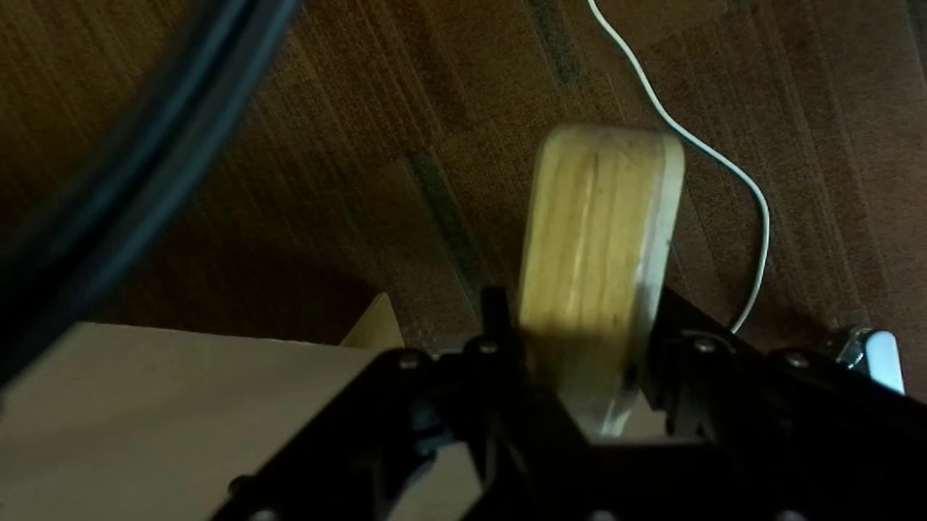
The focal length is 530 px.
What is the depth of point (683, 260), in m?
1.032
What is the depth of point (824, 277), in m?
1.048
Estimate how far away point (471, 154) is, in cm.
97.2
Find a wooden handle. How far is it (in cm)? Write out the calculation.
Position in the image: (610, 168)
Endpoints: (522, 267), (659, 290)
Apparent size = √((659 − 522)² + (290 − 267)²) = 139 px
Real size ≈ 3.5 cm
Distance = focal length × real size ÷ apparent size = 530 × 3.5 ÷ 139 = 13.3 cm
